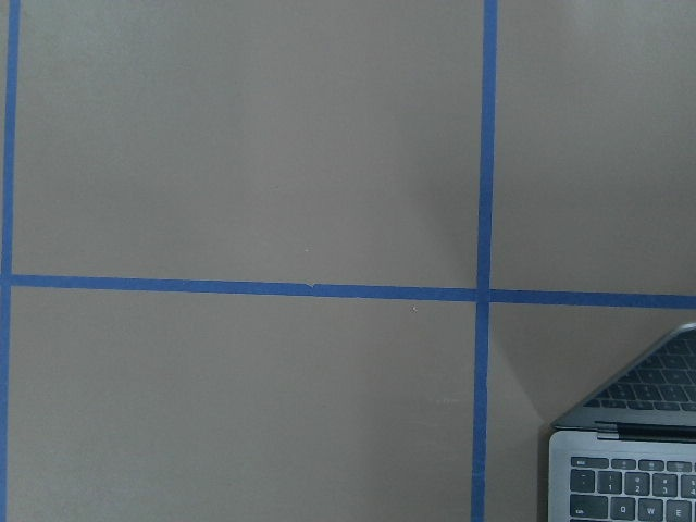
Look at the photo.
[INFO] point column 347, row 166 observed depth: 0.40 m.
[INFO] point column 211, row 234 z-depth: 0.41 m.
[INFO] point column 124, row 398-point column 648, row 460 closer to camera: Point column 648, row 460.
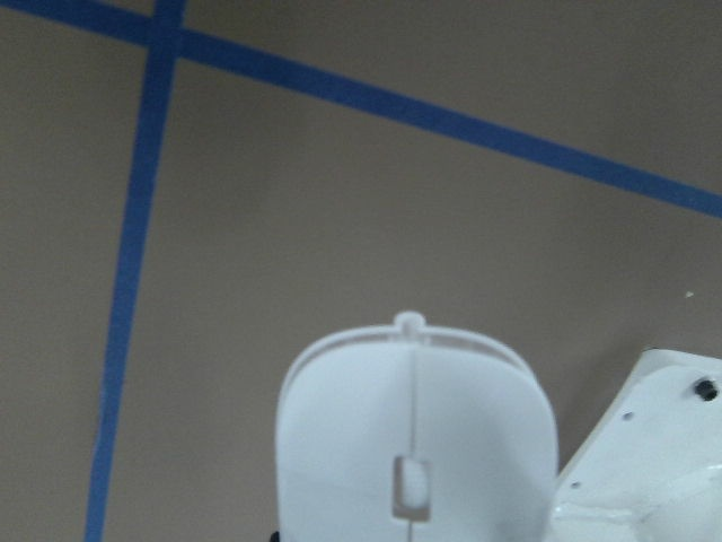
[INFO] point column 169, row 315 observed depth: 0.24 m.
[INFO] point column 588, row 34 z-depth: 0.20 m.
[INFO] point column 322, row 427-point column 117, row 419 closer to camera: Point column 322, row 427.
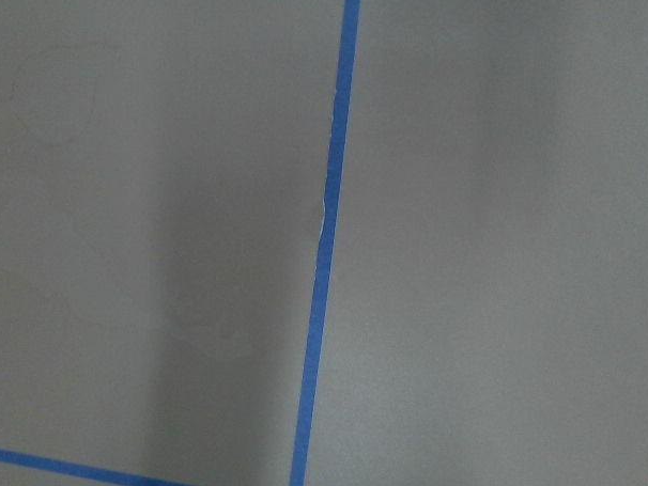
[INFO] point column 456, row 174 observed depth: 0.32 m.
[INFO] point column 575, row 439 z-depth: 0.32 m.
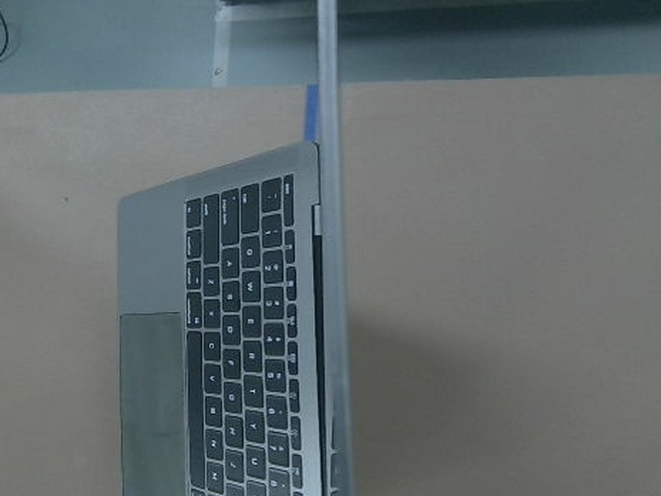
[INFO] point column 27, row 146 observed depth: 0.56 m.
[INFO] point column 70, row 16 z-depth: 1.51 m.
